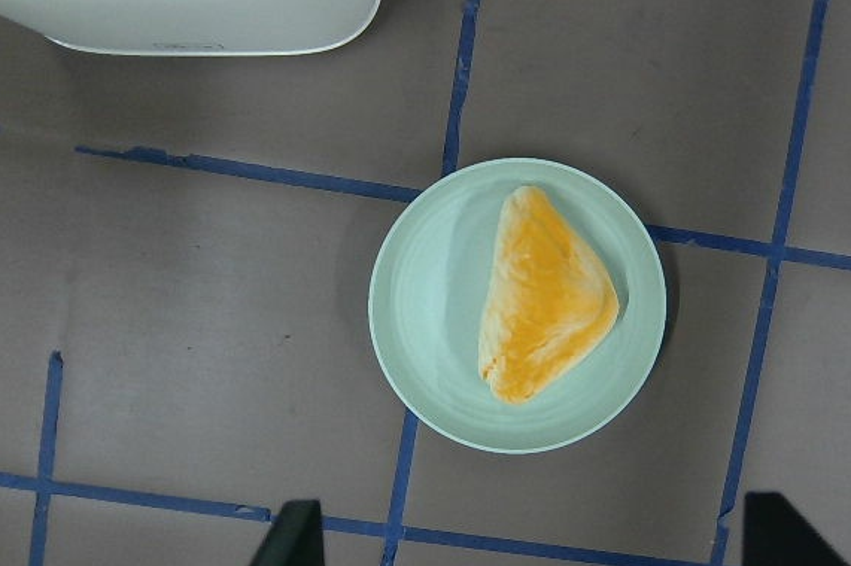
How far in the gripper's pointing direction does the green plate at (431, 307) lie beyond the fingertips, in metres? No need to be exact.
0.32 m.

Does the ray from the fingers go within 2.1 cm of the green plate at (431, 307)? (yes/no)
No.

